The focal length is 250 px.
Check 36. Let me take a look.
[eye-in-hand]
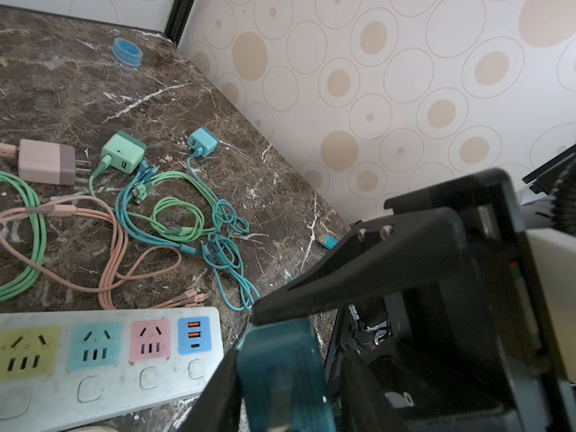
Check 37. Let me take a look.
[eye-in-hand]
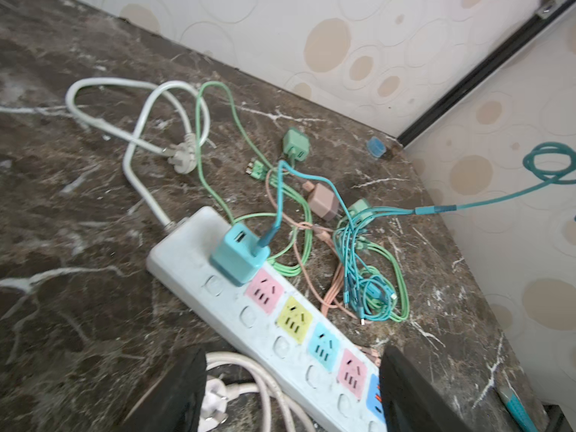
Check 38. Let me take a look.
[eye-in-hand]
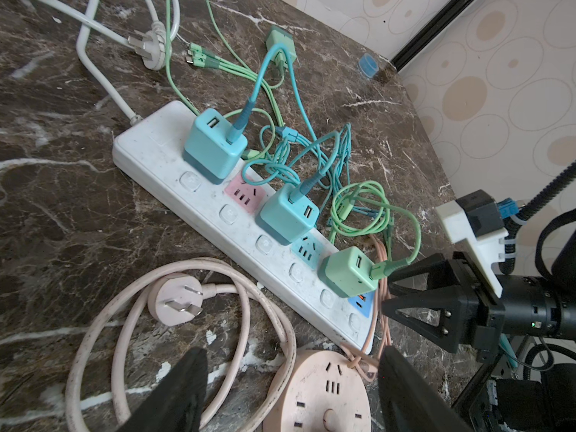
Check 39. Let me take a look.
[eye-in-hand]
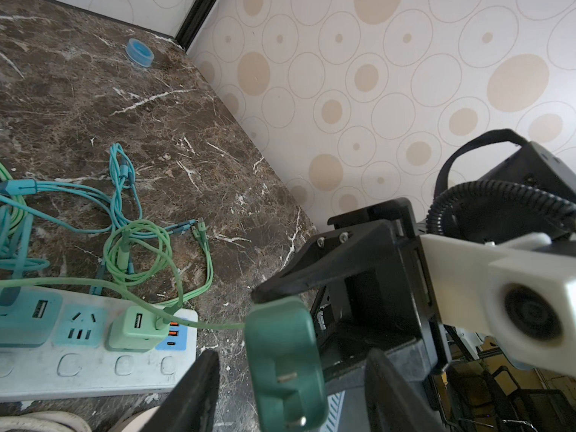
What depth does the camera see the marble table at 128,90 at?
0.469 m or so.
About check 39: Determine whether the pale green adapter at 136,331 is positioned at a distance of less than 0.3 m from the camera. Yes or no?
Yes
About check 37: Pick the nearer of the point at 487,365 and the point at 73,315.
The point at 73,315, I think.
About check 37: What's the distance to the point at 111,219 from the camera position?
About 0.241 m.
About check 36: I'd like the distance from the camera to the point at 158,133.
The depth is 0.441 m.
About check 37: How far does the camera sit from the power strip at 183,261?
0.227 m, roughly.
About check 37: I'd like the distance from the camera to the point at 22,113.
Estimated at 0.244 m.
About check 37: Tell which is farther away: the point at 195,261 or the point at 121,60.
The point at 121,60 is the more distant one.
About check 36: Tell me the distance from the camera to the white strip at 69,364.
I'd say 0.198 m.
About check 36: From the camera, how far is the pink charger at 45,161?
Depth: 0.276 m.
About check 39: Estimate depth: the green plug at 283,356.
0.091 m, roughly.
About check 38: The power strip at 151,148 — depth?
I'd estimate 0.211 m.
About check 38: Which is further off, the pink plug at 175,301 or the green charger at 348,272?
The green charger is deeper.
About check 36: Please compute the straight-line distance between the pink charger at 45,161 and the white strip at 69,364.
~0.202 m
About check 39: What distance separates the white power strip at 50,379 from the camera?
Roughly 0.202 m.
